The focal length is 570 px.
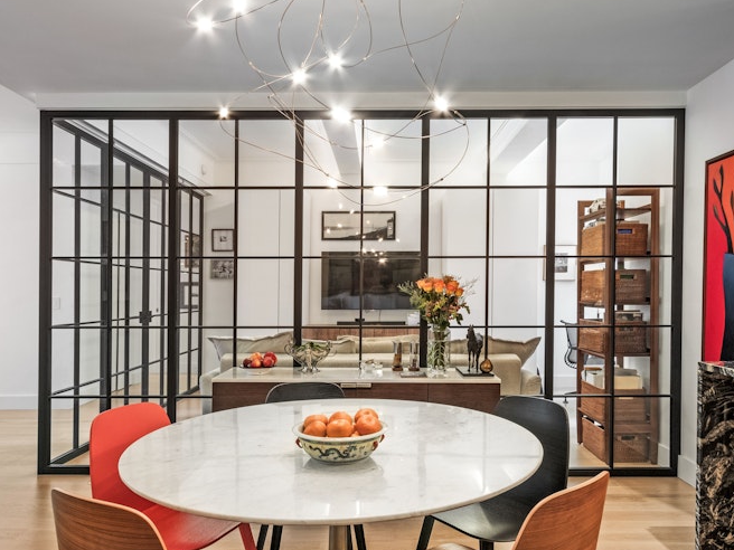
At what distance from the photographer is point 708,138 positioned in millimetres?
3339

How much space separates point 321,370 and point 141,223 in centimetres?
166

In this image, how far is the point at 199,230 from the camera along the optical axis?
3899 mm

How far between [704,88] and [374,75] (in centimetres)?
201

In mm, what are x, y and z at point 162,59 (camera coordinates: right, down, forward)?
(-1122, -1187, 3210)

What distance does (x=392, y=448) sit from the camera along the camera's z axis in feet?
5.65

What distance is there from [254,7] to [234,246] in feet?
5.55

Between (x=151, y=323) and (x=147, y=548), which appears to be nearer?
(x=147, y=548)

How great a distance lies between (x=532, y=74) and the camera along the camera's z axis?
11.0 feet

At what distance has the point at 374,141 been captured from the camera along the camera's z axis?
382cm

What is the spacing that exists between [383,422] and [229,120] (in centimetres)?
254

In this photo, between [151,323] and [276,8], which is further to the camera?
[151,323]

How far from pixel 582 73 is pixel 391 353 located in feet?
6.97

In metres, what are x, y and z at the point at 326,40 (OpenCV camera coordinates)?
(-0.20, -1.17, 2.87)

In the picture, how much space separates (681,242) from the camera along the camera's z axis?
3645 millimetres

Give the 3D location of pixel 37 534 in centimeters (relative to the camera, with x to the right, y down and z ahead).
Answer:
(-165, 131, 288)

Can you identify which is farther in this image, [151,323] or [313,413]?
[151,323]

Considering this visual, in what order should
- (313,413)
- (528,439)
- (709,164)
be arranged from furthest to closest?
1. (709,164)
2. (313,413)
3. (528,439)

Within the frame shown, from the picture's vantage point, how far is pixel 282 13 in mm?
2537

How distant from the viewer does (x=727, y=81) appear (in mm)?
3146

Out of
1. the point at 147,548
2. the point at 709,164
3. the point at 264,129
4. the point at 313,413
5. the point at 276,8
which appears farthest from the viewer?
the point at 264,129

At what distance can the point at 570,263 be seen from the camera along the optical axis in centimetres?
383

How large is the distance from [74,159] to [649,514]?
4.25m
